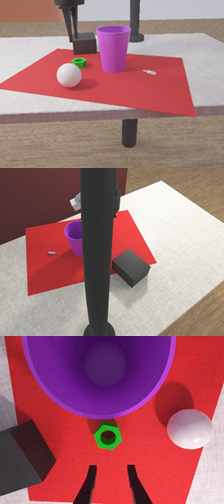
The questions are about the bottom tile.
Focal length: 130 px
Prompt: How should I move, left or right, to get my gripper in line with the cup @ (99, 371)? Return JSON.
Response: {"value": "left"}

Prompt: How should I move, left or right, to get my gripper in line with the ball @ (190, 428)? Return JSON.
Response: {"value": "right"}

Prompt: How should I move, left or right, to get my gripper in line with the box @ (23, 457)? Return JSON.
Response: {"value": "left"}

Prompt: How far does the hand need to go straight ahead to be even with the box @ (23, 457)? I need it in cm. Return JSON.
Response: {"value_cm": 2.8}

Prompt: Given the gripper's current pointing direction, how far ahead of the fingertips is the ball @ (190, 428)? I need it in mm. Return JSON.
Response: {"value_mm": 31}

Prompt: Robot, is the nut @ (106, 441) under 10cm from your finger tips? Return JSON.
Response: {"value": true}

